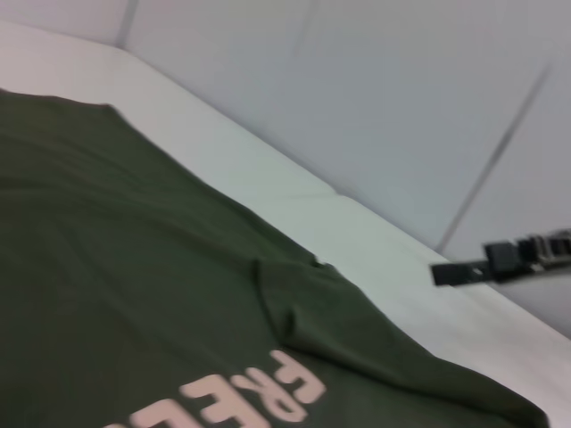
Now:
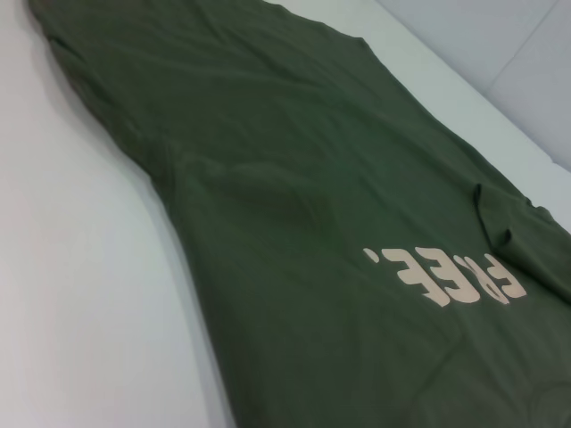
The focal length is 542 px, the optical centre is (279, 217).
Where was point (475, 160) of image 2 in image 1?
[253, 223]
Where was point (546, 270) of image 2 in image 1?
[339, 348]
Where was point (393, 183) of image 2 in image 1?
[151, 295]
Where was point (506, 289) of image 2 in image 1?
[300, 393]
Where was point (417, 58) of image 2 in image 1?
[181, 110]
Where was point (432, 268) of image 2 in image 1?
[205, 411]
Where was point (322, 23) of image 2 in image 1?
[54, 97]
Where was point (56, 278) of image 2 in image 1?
out of view
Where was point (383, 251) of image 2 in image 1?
[133, 419]
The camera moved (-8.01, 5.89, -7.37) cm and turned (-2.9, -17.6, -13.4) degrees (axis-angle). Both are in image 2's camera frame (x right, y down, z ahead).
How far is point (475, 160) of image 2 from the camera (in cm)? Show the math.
Match in image 1: (253, 223)
Lens distortion: small
Without the rotation = (253, 223) rotated by (2.9, 17.6, 13.4) degrees = (424, 209)
Shift in x = 424 - 475 = -51 px
Pixels from centre = 424 - 279 = 145 px
Depth = (focal length * move right - pixels from centre * move ahead) / shift = (542 * (-8.01) - 145 * (-7.37)) / (-51) = (-4341.42 - (-1068.65)) / (-51) = -3272.77 / (-51) = 64.2 cm
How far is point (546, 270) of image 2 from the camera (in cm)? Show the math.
Match in image 1: (339, 348)
Lens distortion: small
Without the rotation = (339, 348) rotated by (2.9, 17.6, 13.4) degrees = (483, 359)
Shift in y = 359 - 270 = 89 px
Pixels from centre = 359 - 217 = 142 px
Depth = (focal length * move down - pixels from centre * move ahead) / shift = (542 * 5.89 - 142 * (-7.37)) / 89 = (3192.38 - (-1046.54)) / 89 = 4238.92 / 89 = 47.6 cm
